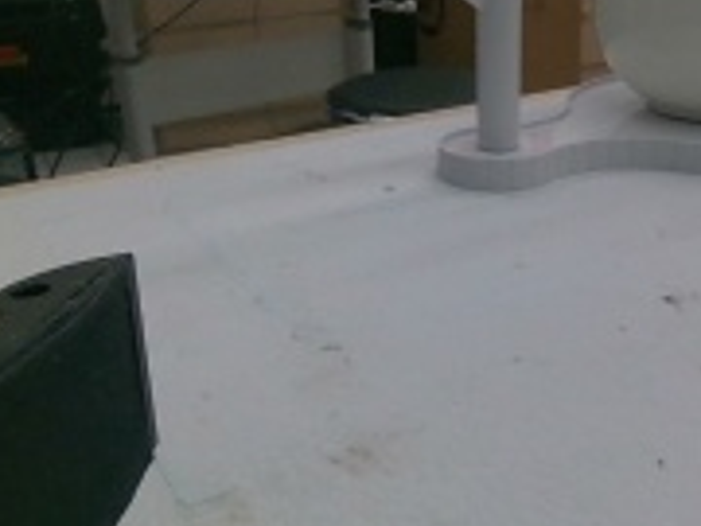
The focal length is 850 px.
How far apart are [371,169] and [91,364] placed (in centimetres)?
35.0

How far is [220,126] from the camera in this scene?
80.31 inches

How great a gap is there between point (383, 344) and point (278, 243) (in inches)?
3.75

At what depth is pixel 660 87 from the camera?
1.358 feet

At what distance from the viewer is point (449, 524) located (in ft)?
0.642

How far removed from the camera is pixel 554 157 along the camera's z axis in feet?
1.296

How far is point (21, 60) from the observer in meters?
2.559

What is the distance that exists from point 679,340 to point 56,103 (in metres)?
2.601

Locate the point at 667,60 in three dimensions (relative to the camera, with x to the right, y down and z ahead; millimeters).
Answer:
(157, -101, 400)

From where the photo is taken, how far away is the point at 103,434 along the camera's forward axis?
0.284ft

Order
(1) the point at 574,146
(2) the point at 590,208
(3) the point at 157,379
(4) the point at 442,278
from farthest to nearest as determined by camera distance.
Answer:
(1) the point at 574,146, (2) the point at 590,208, (4) the point at 442,278, (3) the point at 157,379

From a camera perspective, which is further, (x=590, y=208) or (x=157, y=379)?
(x=590, y=208)

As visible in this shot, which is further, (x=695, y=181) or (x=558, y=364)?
(x=695, y=181)

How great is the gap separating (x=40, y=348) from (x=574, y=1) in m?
2.444

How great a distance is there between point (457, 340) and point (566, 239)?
9.2 cm

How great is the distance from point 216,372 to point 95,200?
17.7 centimetres

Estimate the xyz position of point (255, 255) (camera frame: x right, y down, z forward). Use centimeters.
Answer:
(-3.6, -0.3, 34.2)

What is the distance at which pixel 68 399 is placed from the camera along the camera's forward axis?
0.080m

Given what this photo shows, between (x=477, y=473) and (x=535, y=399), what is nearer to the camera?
(x=477, y=473)

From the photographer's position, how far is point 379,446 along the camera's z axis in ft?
0.736

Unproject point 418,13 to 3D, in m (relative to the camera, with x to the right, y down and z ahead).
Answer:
(0.195, -0.696, 2.342)

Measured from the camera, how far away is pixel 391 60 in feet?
7.784

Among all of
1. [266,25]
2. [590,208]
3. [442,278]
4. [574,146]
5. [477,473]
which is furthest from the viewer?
[266,25]
